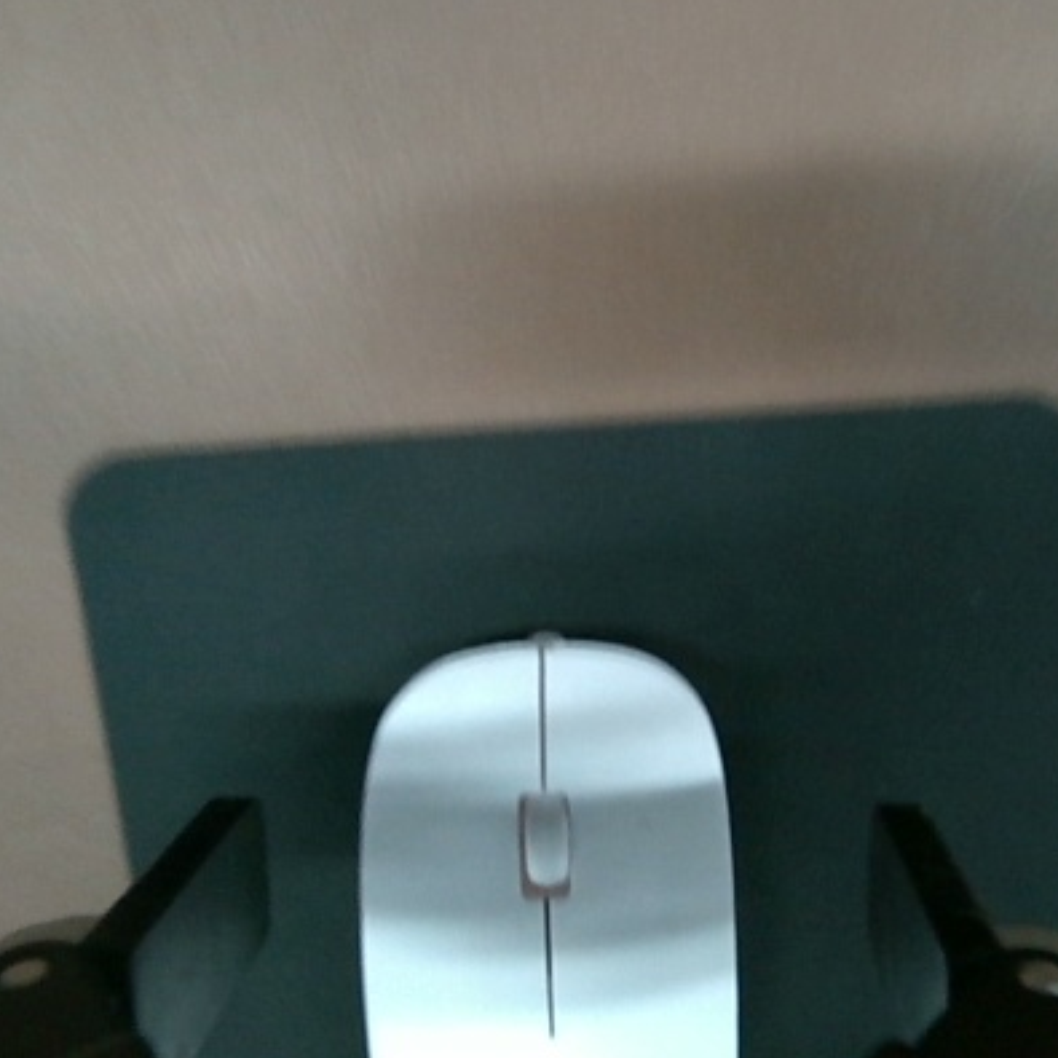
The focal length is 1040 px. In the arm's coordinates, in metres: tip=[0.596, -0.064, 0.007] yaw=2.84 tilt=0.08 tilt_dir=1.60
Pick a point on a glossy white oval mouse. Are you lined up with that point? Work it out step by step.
Glossy white oval mouse: at (545, 874)
Where the gripper would land: (567, 862)
Error right in the image ~ -0.003 m
Error up in the image ~ 0.004 m
Image right, in the arm's axes = (cos(yaw), sin(yaw)) = (cos(2.84), sin(2.84)) = (-0.955, 0.297)
Image up, in the arm's axes = (-sin(yaw), cos(yaw)) = (-0.297, -0.955)
Move = error right * image right + error up * image up = -0.003 * (-0.955, 0.297) + 0.004 * (-0.297, -0.955) = (0.002, -0.005) m
Goal = tip + move = (0.596, -0.064) + (0.002, -0.005) = (0.598, -0.069) m
Distance to move = sqrt(0.002**2 + (-0.005)**2) = 0.005 m
Lined up (within 0.02 m)? 0.005 < 0.02, so yes
